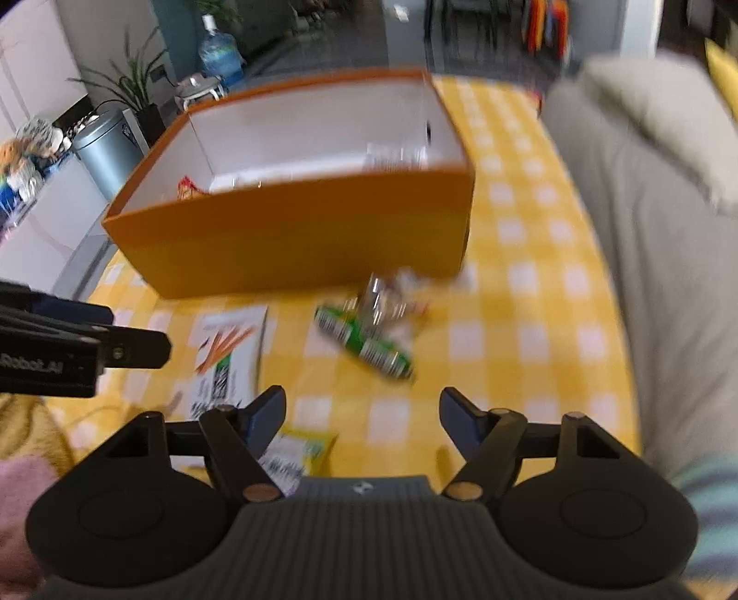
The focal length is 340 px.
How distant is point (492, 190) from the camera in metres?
0.358

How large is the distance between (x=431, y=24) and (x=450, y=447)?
10.723 feet

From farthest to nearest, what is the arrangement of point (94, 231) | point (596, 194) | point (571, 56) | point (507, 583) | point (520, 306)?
point (571, 56) > point (94, 231) > point (596, 194) > point (520, 306) > point (507, 583)

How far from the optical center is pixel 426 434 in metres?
0.225

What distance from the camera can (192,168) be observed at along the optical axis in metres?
0.373

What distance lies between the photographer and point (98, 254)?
3.387 ft

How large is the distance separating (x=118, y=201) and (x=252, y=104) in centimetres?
19.4

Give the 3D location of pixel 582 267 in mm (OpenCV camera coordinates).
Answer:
(211, -43, 287)

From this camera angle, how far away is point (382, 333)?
0.264m

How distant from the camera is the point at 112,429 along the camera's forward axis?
24.1cm

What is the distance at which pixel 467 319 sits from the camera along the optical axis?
270mm

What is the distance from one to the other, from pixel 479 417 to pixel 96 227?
1651 millimetres

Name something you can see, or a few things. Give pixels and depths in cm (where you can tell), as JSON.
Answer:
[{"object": "metal bin", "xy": [111, 153], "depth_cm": 97.2}, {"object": "plant", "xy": [134, 88], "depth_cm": 122.2}, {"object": "green snack", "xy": [365, 344], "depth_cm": 24.6}, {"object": "water bottle", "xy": [219, 51]}, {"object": "yellow-green packet", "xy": [295, 455], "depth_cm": 21.4}]

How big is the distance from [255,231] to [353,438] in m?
0.163

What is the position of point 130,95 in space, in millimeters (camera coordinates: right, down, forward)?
(-1230, -1131, 1232)

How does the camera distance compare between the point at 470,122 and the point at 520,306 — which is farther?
the point at 470,122

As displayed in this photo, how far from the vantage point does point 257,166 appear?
1.370ft
